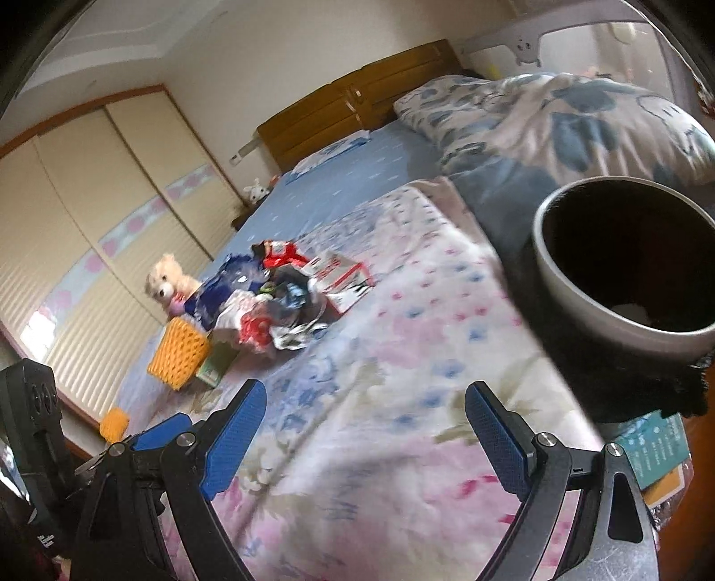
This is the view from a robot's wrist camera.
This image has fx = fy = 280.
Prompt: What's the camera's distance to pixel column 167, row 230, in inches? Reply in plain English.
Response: Pixel column 167, row 230 has a depth from the camera of 63.0 inches.

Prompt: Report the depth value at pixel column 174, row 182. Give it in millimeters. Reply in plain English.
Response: In this image, the depth of pixel column 174, row 182 is roughly 1701 millimeters.

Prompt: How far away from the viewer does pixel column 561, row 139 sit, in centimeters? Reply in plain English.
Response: Along the camera's viewing axis, pixel column 561, row 139 is 24.3 centimeters out.

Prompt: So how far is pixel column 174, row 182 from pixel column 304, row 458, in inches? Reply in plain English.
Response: Measured in 3D, the distance from pixel column 174, row 182 to pixel column 304, row 458 is 96.0 inches.

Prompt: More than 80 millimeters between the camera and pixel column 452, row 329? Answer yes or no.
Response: Yes

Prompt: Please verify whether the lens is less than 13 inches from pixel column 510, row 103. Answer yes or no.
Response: No

